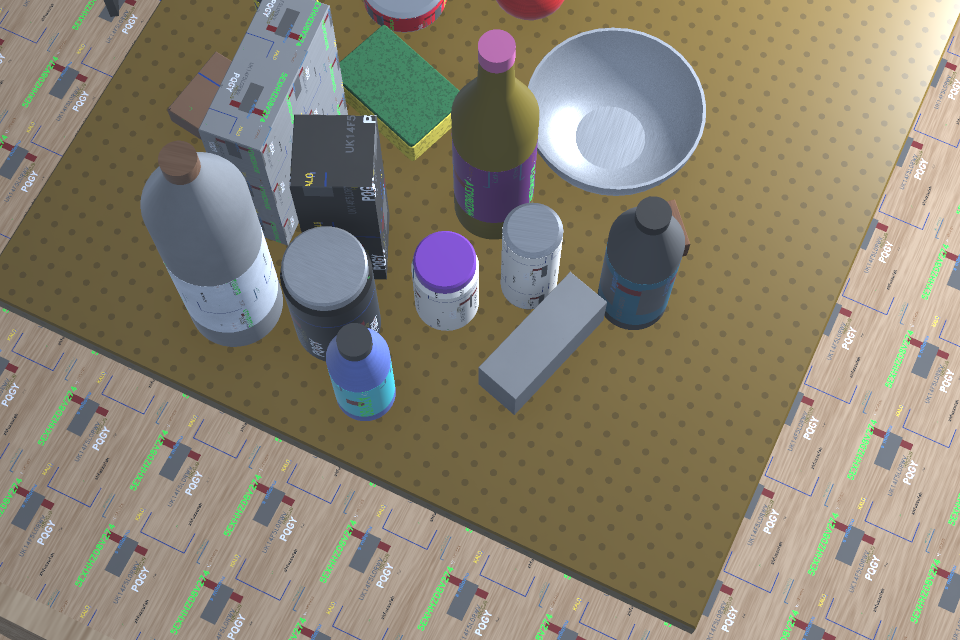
The extra depth of the bowl at (617, 111) over the bottle at (641, 264) is 0.7 feet.
Relative to the camera, pixel (912, 402) sits at a depth of 7.6 feet.
In the real scene, the bowl at (617, 111) and the jar at (328, 286) are separated by 1.3 feet, point to point.
